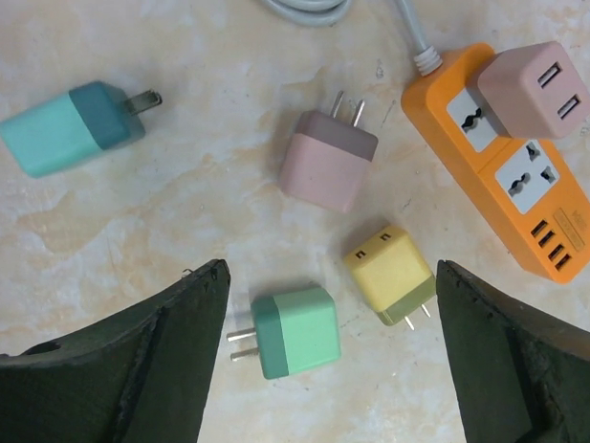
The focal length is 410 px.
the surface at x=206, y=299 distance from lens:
12.6 cm
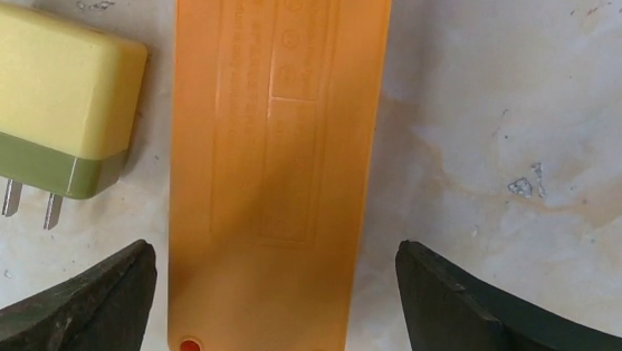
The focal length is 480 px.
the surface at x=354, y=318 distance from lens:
16.4 cm
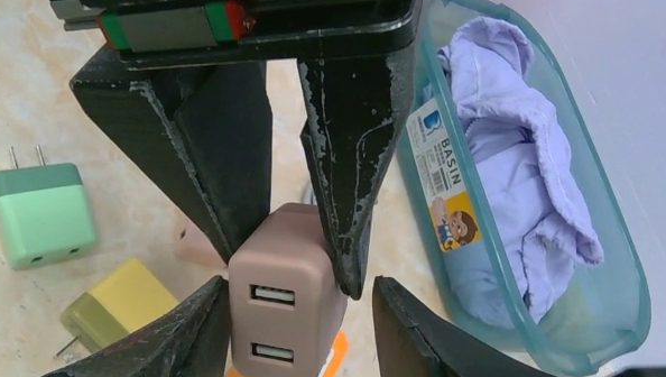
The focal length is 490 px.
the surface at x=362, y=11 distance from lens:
8.9 cm
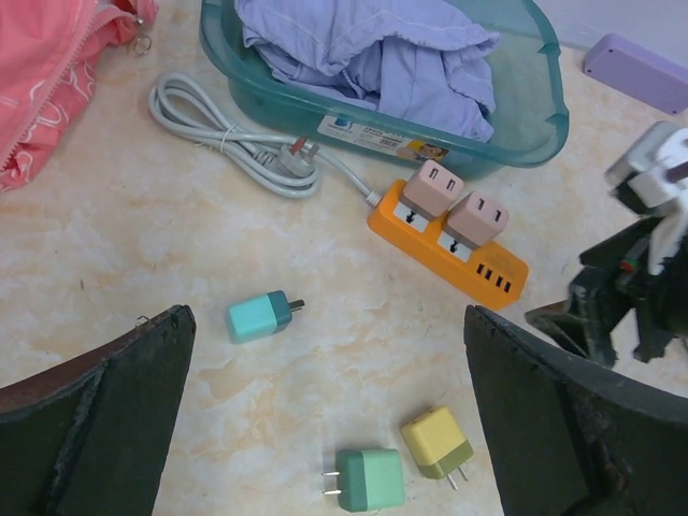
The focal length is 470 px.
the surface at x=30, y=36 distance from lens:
30.7 cm
